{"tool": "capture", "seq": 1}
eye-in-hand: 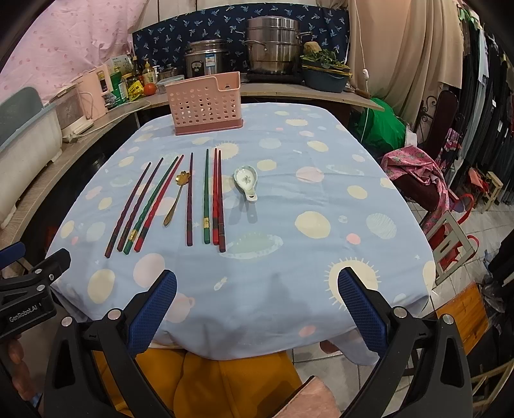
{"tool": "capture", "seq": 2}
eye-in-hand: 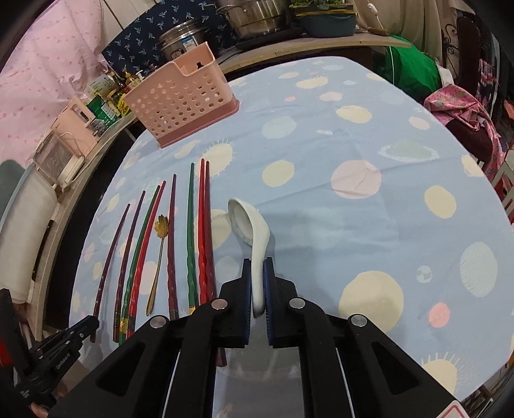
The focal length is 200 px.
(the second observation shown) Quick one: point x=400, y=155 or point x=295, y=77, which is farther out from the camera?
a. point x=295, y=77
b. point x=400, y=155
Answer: a
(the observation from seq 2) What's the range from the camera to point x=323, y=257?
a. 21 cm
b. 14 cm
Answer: b
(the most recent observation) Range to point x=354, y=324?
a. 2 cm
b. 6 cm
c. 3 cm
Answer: b
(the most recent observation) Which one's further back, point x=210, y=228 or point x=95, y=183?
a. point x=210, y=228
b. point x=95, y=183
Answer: b
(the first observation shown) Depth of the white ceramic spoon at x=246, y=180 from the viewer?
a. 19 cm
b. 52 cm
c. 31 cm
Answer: c
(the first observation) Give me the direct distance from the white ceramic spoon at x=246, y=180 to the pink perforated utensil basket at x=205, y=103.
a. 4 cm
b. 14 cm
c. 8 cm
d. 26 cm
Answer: d
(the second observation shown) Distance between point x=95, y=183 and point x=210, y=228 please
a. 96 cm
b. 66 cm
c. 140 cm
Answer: b
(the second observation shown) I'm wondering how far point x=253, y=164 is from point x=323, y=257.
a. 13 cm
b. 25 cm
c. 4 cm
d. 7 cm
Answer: a
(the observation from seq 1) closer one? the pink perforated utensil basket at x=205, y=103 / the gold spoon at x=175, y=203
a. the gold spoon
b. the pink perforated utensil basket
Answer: a
